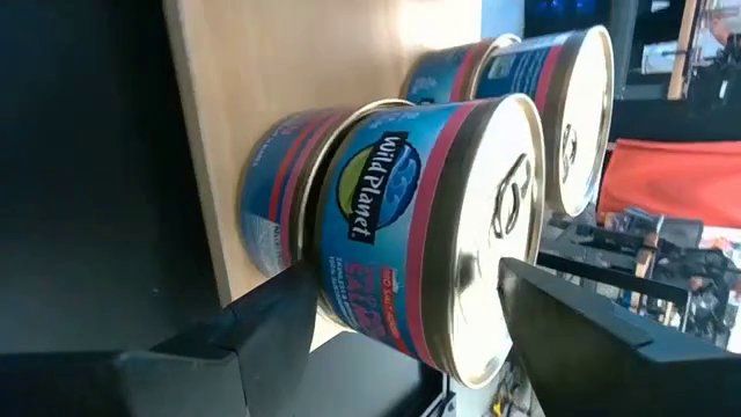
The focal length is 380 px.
How far away does the shiny gold pull-tab lid located at (486, 255) sit from the point where this was shot?
11.1 cm
how far left-right is the shiny gold pull-tab lid located at (486, 255) relative to the hand
right by 2.2 cm
